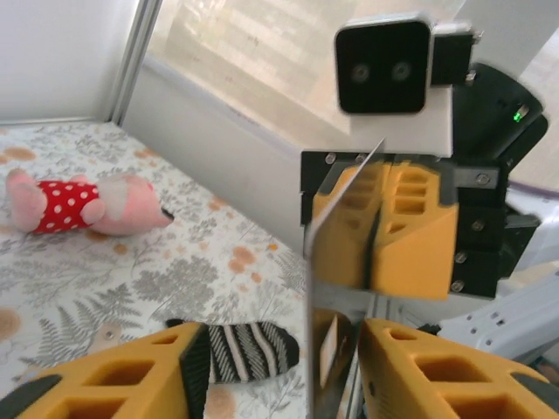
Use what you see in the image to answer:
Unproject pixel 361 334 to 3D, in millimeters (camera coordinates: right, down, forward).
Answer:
(22, 33, 90)

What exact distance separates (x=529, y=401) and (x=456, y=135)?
19.8cm

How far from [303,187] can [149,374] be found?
5.40 inches

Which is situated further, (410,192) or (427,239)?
(410,192)

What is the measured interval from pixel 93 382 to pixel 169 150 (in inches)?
34.34

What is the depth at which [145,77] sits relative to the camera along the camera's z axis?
84.8 centimetres

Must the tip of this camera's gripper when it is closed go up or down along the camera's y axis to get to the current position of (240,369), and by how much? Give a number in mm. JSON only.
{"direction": "down", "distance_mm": 156}

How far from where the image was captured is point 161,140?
883 millimetres

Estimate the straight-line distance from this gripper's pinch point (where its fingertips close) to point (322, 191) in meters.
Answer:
0.067

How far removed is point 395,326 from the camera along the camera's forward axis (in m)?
0.084

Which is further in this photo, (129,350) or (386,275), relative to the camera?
(386,275)

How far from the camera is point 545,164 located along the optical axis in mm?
601

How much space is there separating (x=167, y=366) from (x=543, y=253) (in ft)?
1.092

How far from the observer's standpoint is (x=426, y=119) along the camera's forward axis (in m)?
0.165

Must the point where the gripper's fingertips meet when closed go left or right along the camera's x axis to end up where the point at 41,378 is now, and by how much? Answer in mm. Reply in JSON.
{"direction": "left", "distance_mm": 46}

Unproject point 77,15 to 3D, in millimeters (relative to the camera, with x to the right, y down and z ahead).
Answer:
(-374, -367, 642)

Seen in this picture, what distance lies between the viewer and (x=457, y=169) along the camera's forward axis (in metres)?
0.166

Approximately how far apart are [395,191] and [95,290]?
15.84 inches

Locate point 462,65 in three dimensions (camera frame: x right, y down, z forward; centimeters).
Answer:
(8.2, -6.3, 14.9)

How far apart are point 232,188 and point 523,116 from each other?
2.258 feet

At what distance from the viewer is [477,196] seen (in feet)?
0.543

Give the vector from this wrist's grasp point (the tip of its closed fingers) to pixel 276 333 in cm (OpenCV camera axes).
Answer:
(-0.1, 13.6, 37.9)

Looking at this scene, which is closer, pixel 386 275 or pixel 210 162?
pixel 386 275

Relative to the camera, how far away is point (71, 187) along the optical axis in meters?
0.443

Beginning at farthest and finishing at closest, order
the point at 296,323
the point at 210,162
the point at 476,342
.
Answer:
the point at 210,162
the point at 296,323
the point at 476,342

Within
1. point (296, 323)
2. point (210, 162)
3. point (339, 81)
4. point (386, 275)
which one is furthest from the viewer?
point (210, 162)

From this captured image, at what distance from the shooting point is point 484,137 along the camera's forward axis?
0.216 m
